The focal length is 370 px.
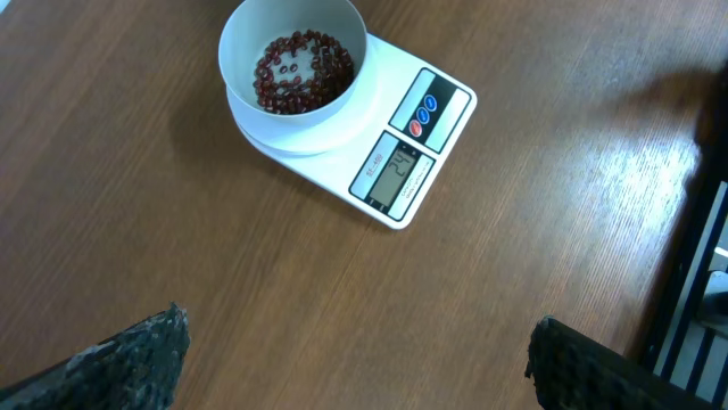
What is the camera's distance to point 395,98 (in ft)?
1.139

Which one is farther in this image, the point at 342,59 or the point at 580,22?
the point at 580,22

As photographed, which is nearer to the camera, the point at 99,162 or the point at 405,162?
the point at 405,162

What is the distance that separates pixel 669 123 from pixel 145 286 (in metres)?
0.527

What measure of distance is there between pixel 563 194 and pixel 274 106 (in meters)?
0.279

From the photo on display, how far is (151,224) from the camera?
36.0cm

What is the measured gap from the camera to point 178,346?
0.091 m

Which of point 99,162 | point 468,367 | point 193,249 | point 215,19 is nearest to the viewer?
point 468,367

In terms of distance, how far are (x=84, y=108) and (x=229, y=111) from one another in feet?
0.523

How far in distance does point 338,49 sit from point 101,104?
0.265 meters

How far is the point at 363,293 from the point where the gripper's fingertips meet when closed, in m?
0.245

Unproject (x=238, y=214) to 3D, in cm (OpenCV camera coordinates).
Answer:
(-12.2, 0.9, 35.7)

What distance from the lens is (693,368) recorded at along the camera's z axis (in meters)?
0.296

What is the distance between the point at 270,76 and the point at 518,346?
32.6 cm

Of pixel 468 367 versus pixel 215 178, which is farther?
pixel 215 178

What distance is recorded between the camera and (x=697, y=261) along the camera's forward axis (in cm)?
31.1

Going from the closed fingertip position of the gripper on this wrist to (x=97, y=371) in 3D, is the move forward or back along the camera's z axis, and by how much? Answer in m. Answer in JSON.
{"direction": "back", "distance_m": 0.031}

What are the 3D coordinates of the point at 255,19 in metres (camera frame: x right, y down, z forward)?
(-0.094, -0.159, 0.315)

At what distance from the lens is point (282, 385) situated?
0.324 metres

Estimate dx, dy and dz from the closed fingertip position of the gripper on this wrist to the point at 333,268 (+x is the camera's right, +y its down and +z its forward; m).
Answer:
(-0.027, 0.024, 0.247)

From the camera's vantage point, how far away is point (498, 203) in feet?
1.134

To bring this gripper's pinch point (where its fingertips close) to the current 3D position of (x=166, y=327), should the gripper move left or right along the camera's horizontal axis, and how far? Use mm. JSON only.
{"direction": "left", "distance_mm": 45}

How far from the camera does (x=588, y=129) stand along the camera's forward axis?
0.355m

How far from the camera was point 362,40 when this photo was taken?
11.61 inches

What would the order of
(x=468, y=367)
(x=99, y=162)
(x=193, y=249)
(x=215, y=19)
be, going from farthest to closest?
(x=215, y=19) > (x=99, y=162) > (x=193, y=249) > (x=468, y=367)

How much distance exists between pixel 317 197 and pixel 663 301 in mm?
321

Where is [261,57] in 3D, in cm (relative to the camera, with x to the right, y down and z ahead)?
(-9.5, -13.5, 33.6)
